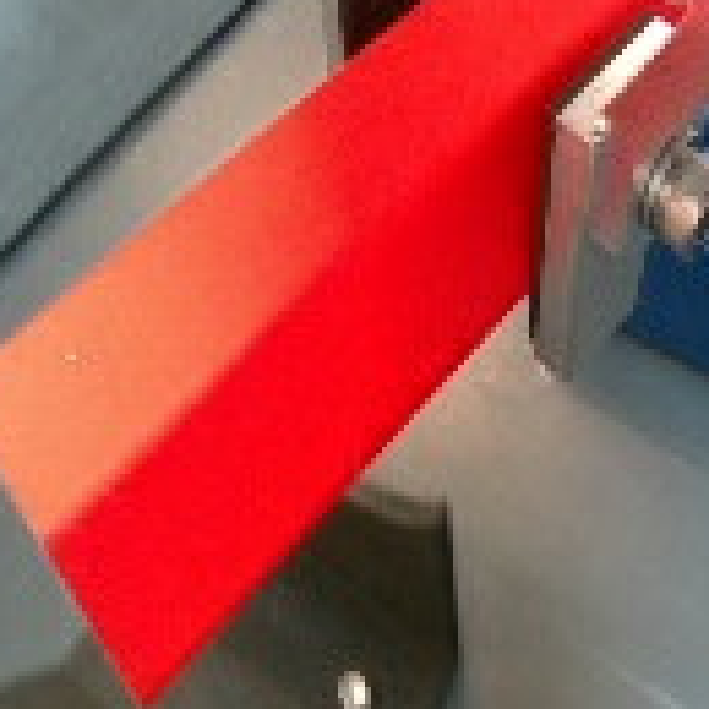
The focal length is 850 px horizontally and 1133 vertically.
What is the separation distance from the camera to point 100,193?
1.456 feet

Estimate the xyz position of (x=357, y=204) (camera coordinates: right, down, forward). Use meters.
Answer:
(0.001, -0.016, 0.119)

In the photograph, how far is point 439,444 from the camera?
0.338m

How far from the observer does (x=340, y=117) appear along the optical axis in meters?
0.129

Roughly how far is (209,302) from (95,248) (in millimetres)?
329

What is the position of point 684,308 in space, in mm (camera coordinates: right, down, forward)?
(129, -14, 322)

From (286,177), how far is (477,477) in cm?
21.9

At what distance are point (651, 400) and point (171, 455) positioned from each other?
0.266 meters

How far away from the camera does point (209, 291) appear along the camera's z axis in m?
0.115

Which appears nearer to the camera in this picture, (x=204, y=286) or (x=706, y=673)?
(x=204, y=286)

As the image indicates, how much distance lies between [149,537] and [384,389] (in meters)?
0.039

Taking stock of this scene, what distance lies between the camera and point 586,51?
0.132 m

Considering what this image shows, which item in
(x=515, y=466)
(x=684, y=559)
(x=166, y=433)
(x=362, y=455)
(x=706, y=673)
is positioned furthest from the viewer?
(x=515, y=466)

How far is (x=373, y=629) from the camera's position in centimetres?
29.5

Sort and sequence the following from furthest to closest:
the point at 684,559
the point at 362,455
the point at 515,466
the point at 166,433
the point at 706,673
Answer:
the point at 515,466, the point at 684,559, the point at 706,673, the point at 362,455, the point at 166,433

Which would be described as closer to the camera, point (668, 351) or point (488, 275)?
point (488, 275)

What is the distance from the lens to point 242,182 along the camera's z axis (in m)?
0.125

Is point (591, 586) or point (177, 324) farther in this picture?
point (591, 586)

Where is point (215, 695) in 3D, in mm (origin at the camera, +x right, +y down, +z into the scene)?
(-47, 87, 293)

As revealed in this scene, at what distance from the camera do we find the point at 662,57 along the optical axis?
11.4 cm

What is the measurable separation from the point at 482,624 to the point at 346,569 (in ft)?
0.166

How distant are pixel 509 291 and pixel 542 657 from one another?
0.173 m

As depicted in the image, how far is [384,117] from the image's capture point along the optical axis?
0.127 meters
